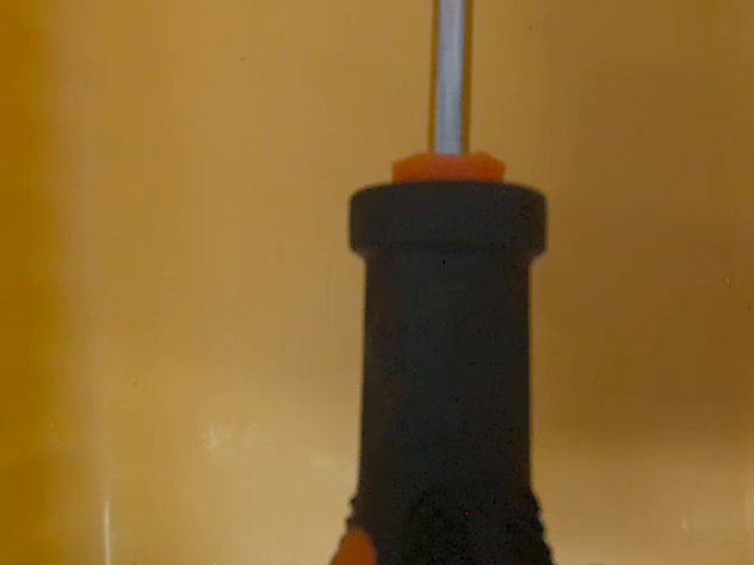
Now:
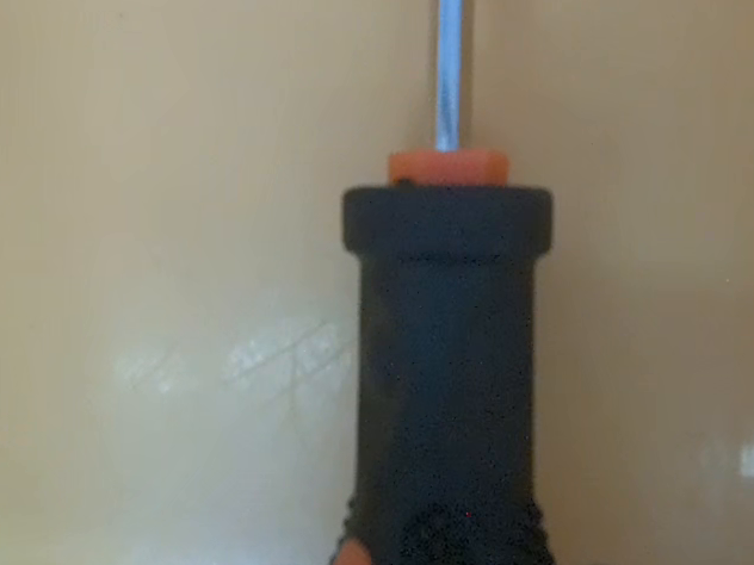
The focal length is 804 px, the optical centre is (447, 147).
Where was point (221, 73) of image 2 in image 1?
[313, 101]
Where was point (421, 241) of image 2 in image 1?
moved
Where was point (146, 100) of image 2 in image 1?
[258, 120]
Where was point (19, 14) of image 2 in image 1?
[169, 57]
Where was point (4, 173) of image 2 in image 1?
[152, 172]
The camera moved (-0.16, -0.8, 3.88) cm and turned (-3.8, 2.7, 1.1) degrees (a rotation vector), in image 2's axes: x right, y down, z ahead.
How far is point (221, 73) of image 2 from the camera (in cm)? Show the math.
Same point in image 1: (313, 101)
Lens distortion: small
Without the rotation = (313, 101) rotated by (3.8, -2.7, -1.1) degrees = (271, 50)
Shift in x = 271 - 221 = 50 px
Pixels from centre = 271 - 447 = -176 px
Depth = (focal length · move right - pixels from centre · move ahead) / shift = (804 · (-0.16) - (-176) · 3.88) / 50 = (-128.64 - (-682.88)) / 50 = 554.24 / 50 = 11.1 cm
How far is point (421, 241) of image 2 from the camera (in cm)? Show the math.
Same point in image 1: it moved, so can't triangulate
Estimated depth ≈ 8.9 cm
